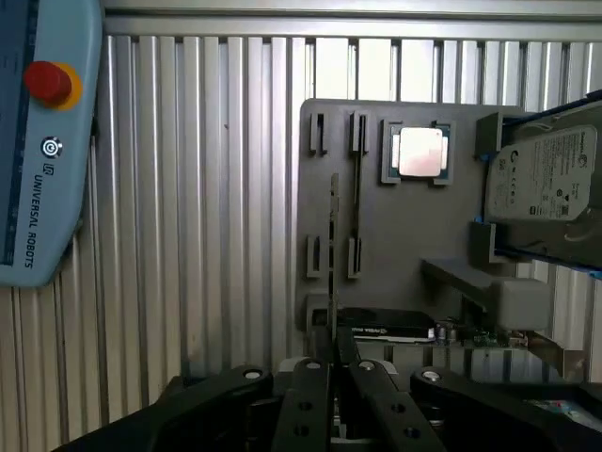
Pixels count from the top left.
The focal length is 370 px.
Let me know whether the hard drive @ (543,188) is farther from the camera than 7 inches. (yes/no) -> Yes.
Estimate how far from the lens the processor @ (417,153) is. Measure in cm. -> 32.5 centimetres.
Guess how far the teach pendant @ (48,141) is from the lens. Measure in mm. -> 299 millimetres.
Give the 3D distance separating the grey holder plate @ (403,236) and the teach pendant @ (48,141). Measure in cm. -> 31.5 centimetres.
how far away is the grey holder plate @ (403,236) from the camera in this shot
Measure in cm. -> 34.4 centimetres.
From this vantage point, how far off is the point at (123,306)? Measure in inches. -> 13.8 inches.
